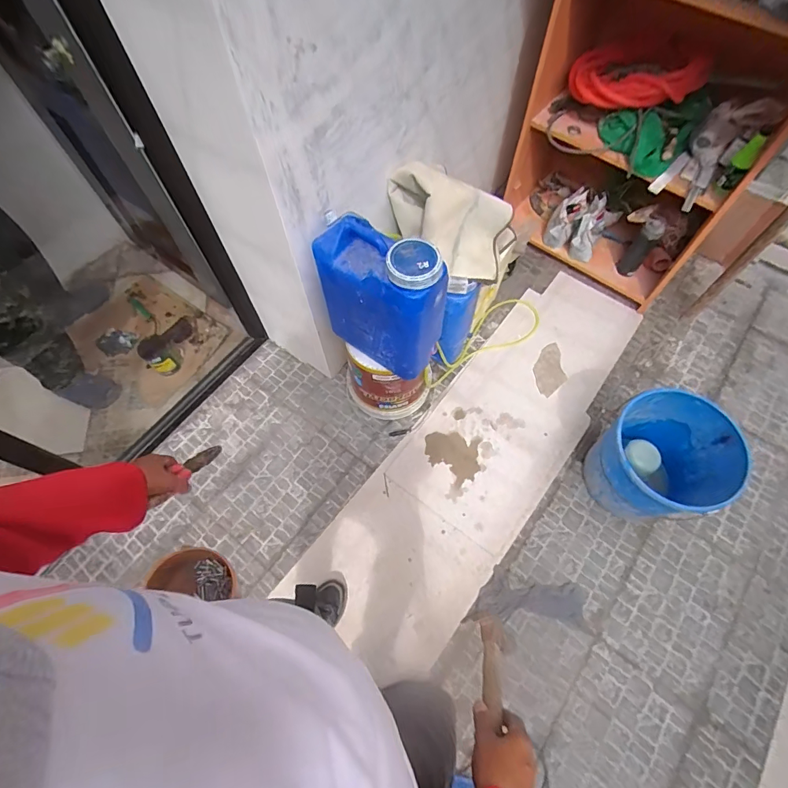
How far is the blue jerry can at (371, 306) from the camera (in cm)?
110.5
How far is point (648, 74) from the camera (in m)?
1.314
